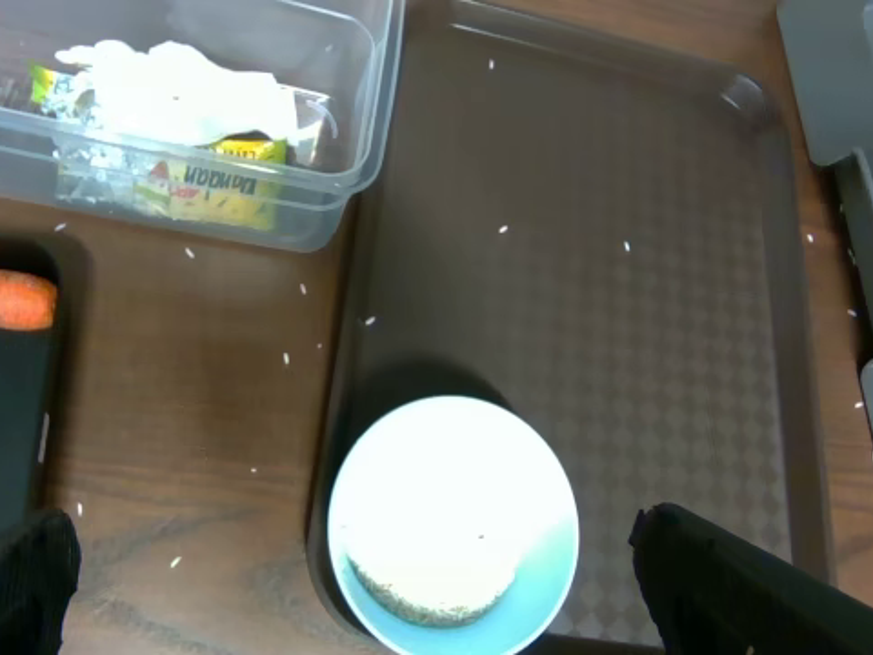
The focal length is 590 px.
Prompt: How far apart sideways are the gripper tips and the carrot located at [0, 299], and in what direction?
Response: left by 0.171 m

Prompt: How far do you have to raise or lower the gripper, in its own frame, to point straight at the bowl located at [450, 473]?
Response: down by 0.131 m

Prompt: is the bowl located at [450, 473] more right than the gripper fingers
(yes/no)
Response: yes

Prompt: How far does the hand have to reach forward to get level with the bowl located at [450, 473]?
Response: 0.172 m

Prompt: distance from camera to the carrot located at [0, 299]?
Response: 0.280 m

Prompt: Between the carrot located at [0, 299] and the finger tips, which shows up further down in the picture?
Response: the finger tips

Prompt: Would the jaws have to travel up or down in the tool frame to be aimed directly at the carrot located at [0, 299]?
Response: down

